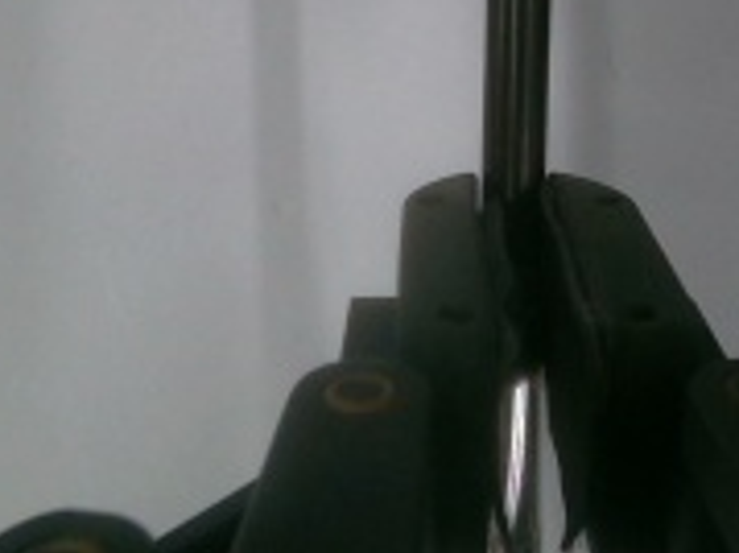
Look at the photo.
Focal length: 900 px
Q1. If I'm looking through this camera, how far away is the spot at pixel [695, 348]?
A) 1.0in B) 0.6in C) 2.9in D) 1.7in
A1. C) 2.9in

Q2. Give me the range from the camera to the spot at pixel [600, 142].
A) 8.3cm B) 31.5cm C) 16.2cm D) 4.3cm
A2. C) 16.2cm

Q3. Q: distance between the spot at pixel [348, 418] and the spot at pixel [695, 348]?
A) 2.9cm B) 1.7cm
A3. A) 2.9cm

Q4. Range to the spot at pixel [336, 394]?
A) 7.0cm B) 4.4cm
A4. A) 7.0cm

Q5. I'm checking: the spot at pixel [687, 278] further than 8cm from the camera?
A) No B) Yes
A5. B) Yes

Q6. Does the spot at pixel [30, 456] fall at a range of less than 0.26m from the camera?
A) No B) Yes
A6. B) Yes

